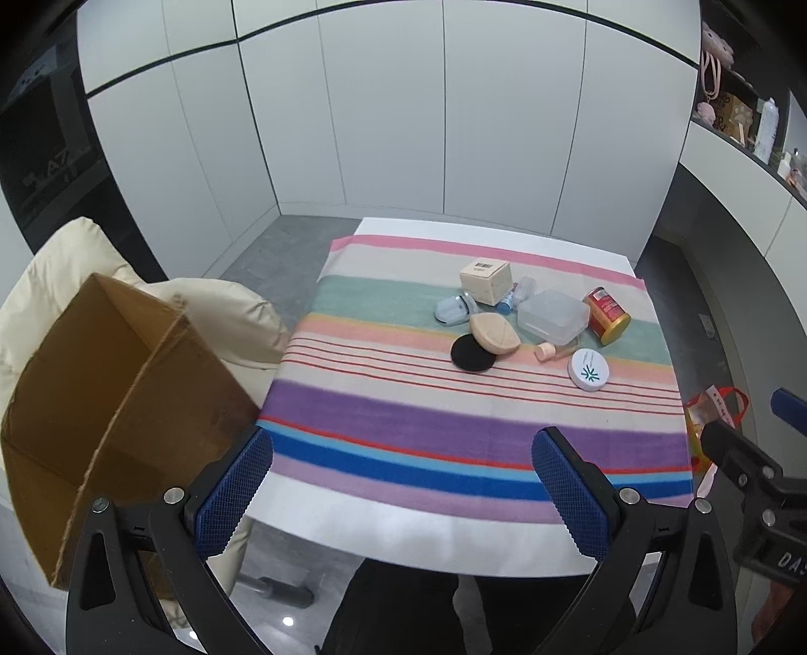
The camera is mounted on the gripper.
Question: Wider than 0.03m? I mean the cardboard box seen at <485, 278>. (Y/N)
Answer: Y

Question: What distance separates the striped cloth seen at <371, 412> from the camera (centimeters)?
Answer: 33.2cm, roughly.

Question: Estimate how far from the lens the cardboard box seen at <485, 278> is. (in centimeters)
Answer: Looks like 37.3cm.

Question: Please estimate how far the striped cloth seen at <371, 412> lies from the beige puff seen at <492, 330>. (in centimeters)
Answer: About 16.8cm.

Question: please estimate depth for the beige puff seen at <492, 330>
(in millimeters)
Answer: The camera is 355mm from the beige puff seen at <492, 330>.

